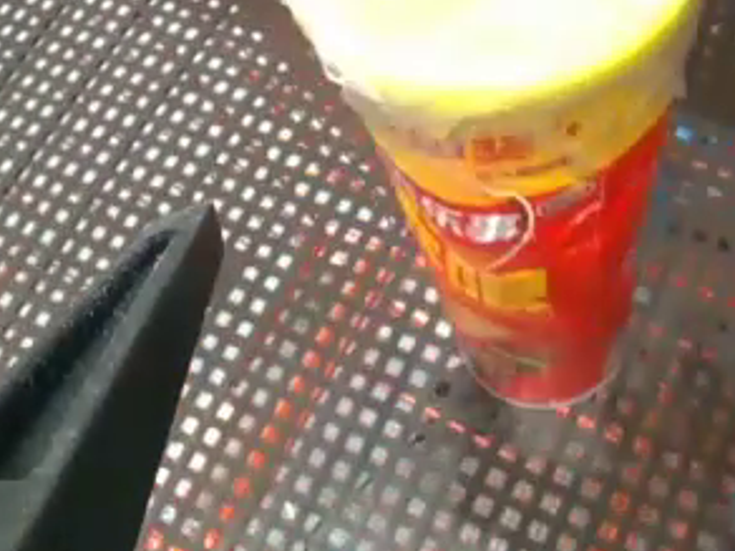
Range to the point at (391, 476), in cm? roughly 30.4 centimeters
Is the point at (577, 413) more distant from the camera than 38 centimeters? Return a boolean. false
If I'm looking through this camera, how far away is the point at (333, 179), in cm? roughly 35.0 centimeters
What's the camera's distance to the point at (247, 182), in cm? roughly 35.9 centimeters
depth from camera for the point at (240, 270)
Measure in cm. roughly 34.8 centimeters
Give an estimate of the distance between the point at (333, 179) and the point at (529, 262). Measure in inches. roughly 7.7 inches
